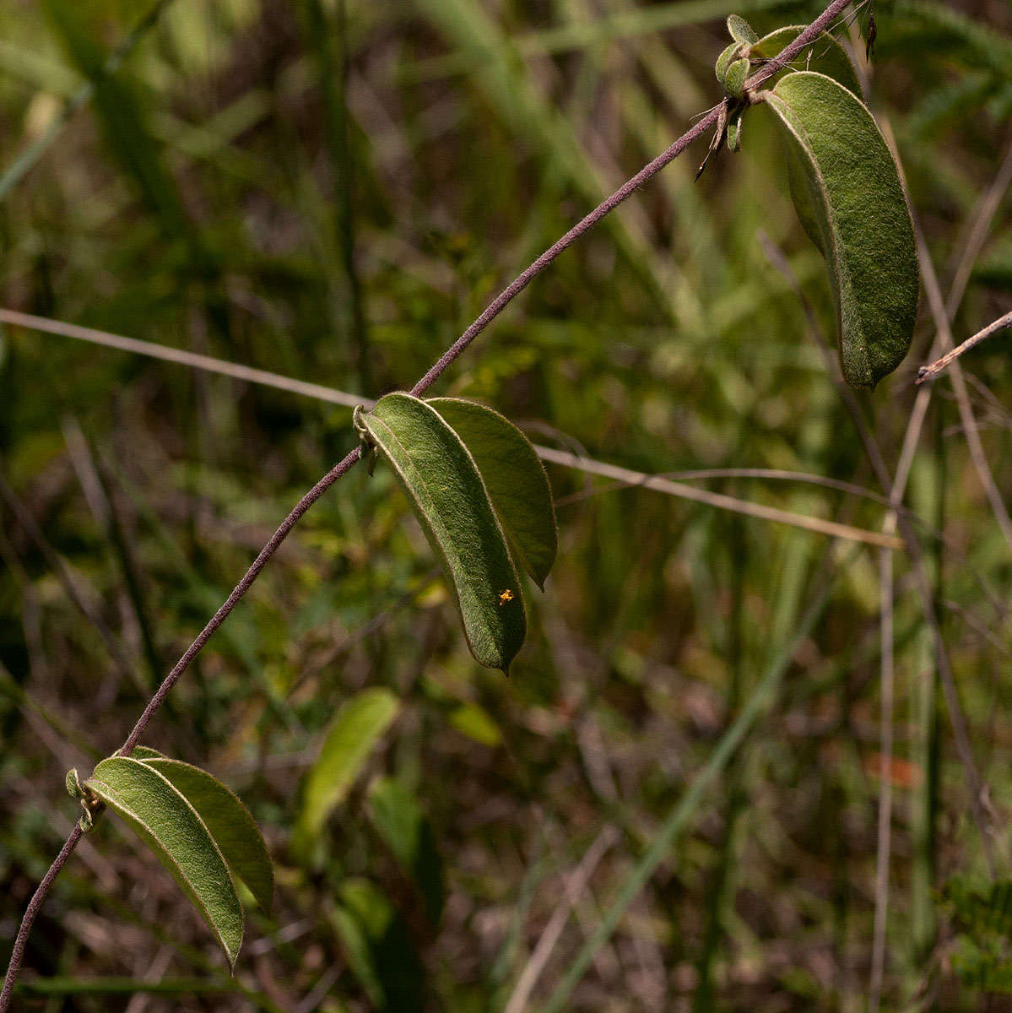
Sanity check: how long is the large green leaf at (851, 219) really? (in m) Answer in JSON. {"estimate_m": 0.055}
